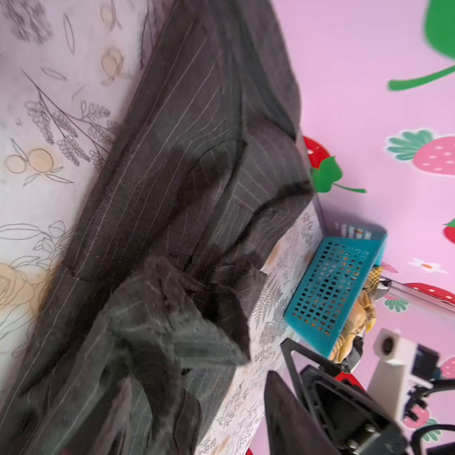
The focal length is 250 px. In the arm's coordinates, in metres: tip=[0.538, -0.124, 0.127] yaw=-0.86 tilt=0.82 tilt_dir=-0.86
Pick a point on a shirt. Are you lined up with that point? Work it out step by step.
Shirt: at (181, 166)
Going straight down, the gripper lands at: (75, 272)
Error right in the image ≈ 0.084 m
Error up in the image ≈ 0.048 m
Image right, in the arm's axes = (cos(yaw), sin(yaw)) = (cos(-0.86), sin(-0.86)) = (0.652, -0.758)
Image up, in the arm's axes = (-sin(yaw), cos(yaw)) = (0.758, 0.652)
Move = error right · image right + error up · image up = 0.084 · (0.652, -0.758) + 0.048 · (0.758, 0.652) = (0.091, -0.032) m
New position = tip + move = (0.538, -0.124) + (0.091, -0.032) = (0.629, -0.156) m
Distance to move = √(0.091² + (-0.032)²) = 0.096 m
Lined up (within 0.02 m)? 0.096 ≥ 0.02, so no
